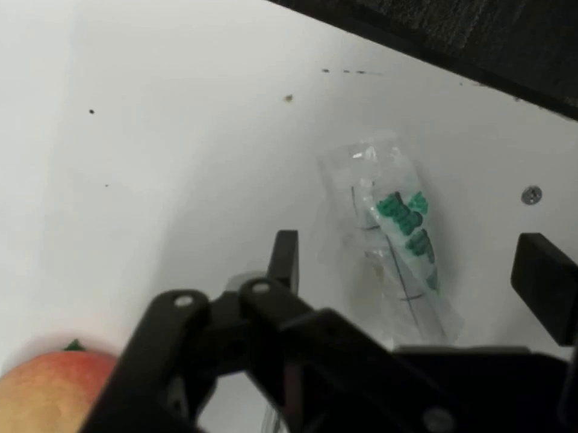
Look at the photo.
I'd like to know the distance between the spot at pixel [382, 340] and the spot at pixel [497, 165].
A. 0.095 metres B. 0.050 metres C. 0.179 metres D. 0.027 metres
A
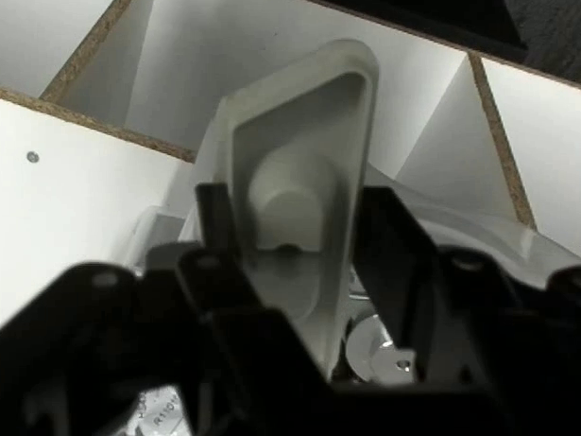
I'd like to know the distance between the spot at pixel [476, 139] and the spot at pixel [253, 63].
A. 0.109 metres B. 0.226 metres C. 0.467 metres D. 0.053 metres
B
